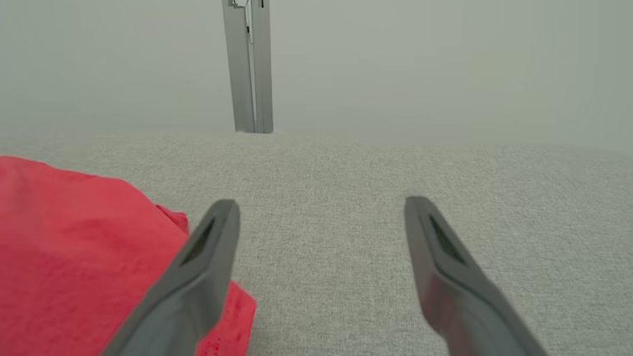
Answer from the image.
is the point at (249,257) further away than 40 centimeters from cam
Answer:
No
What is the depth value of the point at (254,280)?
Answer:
26.5 centimeters
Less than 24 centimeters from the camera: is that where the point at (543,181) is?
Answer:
No
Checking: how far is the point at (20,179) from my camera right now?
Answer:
22.8 centimeters
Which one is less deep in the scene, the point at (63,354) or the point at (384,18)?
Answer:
The point at (63,354)
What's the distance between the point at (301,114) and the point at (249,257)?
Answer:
53.1 centimeters
